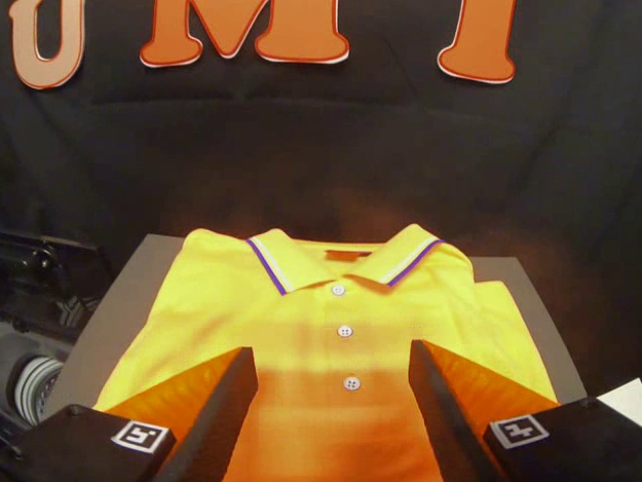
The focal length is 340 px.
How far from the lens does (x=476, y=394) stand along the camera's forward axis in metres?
0.104

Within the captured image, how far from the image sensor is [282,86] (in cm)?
49.6

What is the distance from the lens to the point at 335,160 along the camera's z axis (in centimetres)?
59.6

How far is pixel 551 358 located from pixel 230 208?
0.628 m

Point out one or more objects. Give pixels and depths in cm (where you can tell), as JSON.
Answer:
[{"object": "yellow polo shirt", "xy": [335, 347], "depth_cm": 21.2}, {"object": "washing machine", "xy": [22, 369]}, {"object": "grey board", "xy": [119, 297], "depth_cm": 27.6}]

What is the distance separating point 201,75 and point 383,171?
385mm

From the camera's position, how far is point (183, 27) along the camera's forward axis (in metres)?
0.415

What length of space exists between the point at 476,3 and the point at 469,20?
0.136ft

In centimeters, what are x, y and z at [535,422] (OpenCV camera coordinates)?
(6.1, 6.3, 7.0)

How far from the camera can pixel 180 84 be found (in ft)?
1.606

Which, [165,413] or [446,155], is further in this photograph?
[446,155]

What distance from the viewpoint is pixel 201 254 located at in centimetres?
28.4

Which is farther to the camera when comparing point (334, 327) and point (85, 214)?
point (85, 214)

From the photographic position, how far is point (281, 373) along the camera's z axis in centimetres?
19.5

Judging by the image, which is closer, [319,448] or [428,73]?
[319,448]

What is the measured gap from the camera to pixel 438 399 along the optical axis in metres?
0.108

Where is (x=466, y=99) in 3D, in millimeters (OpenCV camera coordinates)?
(257, -284, 505)

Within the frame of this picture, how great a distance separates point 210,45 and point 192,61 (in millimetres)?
43
